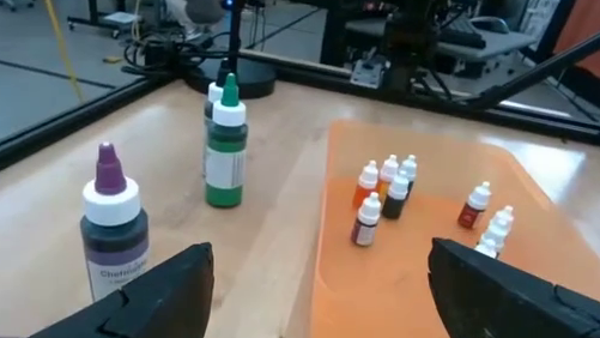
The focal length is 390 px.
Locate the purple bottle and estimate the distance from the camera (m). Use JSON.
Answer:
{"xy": [115, 233], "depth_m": 0.198}

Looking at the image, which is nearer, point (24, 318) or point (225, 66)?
point (24, 318)

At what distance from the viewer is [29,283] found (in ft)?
0.819

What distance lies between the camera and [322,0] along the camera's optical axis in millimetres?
1056

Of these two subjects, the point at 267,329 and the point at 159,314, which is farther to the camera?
the point at 267,329

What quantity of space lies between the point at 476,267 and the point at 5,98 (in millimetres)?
2939

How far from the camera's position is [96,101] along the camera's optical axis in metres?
0.490

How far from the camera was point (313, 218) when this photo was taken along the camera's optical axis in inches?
14.39

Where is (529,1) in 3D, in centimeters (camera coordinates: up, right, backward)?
(197.6, 271.4, -475.2)

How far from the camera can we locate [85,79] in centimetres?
279.2

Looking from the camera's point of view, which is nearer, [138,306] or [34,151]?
[138,306]

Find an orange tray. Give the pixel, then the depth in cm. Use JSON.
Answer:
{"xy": [375, 311], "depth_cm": 20.4}

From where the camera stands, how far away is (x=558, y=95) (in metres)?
3.740

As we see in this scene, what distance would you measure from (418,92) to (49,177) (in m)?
0.585

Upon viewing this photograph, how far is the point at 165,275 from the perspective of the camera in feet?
0.262

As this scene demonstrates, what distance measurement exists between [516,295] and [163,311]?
65 mm

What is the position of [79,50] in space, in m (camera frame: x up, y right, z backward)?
(1.039, -1.943, -3.338)

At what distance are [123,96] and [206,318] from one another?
501 millimetres

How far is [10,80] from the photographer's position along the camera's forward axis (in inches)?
100.39

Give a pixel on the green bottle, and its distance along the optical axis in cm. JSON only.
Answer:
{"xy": [225, 149], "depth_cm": 32.9}
